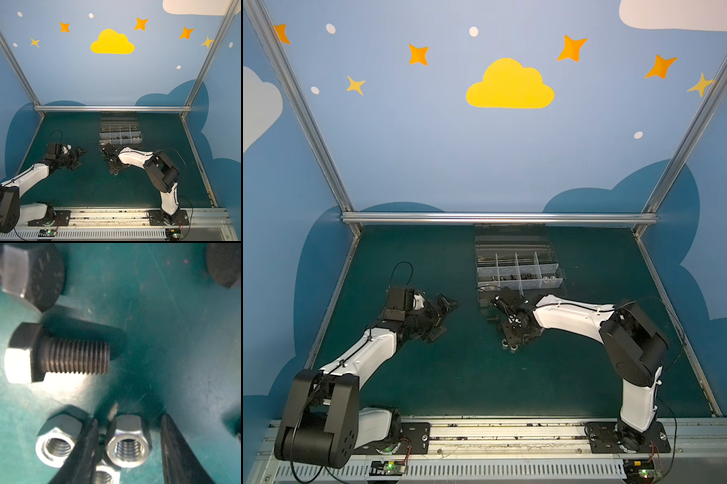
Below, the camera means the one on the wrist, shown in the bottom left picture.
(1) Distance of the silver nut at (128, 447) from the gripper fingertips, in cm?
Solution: Estimated at 0.6 cm.
